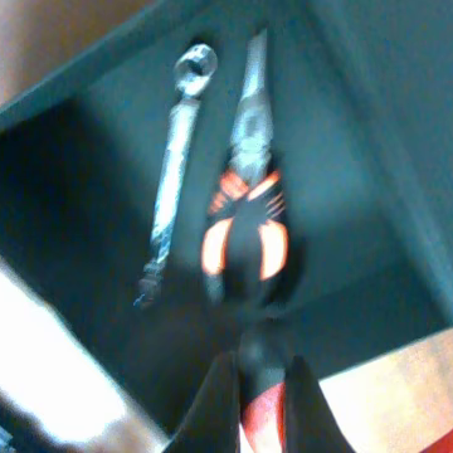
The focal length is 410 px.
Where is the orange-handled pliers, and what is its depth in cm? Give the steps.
Position in the image: (244, 246)
Edges: (244, 73), (244, 301)
Size in pixels = 301 − 73 = 228 px
Actual size ≈ 15.2 cm
Depth = focal length × actual size ÷ size in pixels = 410 × 15.2 ÷ 228 = 27.3 cm
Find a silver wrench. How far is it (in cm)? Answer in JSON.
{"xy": [196, 64], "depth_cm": 22.6}
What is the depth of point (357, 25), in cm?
15.3
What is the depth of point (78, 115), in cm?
24.1
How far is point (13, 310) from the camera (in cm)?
30.1
